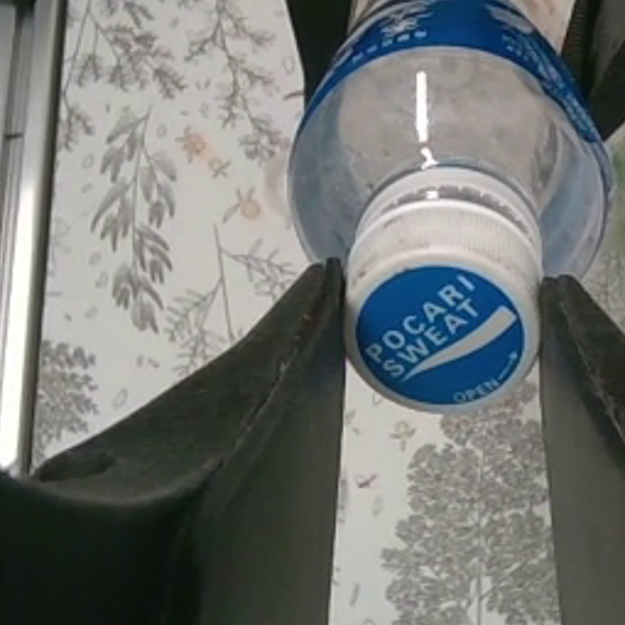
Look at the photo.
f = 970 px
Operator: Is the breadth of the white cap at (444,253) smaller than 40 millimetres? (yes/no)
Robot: Yes.
